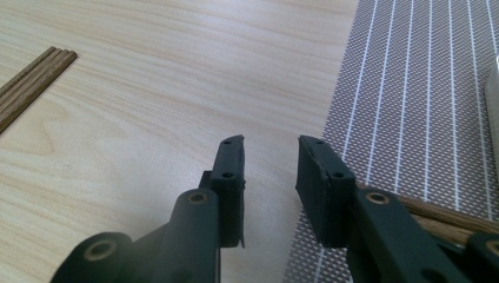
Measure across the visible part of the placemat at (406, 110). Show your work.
Actual span ≈ 8.4 cm
Endpoints: (330, 110), (485, 110)
Apparent span = 485 - 330 = 155 px
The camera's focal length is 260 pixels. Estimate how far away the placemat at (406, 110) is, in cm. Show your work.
Depth = focal length · actual span / apparent span = 260 · 8.4 / 155 = 14.1 cm
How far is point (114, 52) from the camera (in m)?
0.169
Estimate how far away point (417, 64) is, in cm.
15.6
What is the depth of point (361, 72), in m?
0.153
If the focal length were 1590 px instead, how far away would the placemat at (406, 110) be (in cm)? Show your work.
Depth = focal length · actual span / apparent span = 1590 · 8.4 / 155 = 86.2 cm
